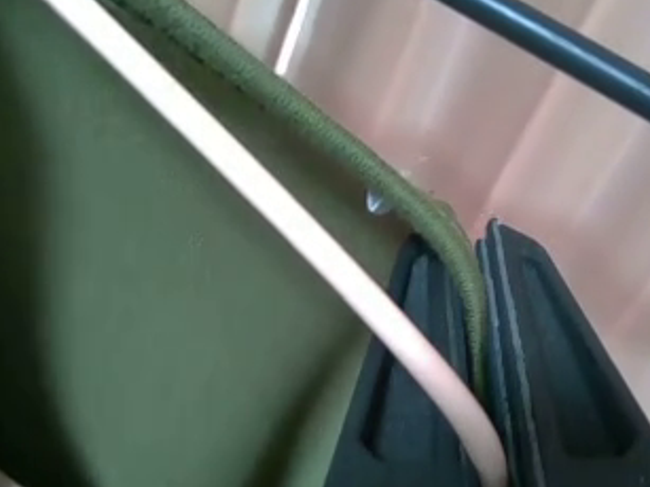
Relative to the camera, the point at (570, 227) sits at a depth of 60.9 centimeters.
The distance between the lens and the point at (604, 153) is 56.6 centimeters.
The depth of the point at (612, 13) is 51.5 centimeters.
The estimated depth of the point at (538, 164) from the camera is 60.2 centimeters.
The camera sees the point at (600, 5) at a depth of 51.8 centimeters.
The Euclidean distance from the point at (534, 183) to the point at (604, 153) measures 6.9 centimeters.
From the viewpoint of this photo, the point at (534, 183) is 61.0 centimeters away.
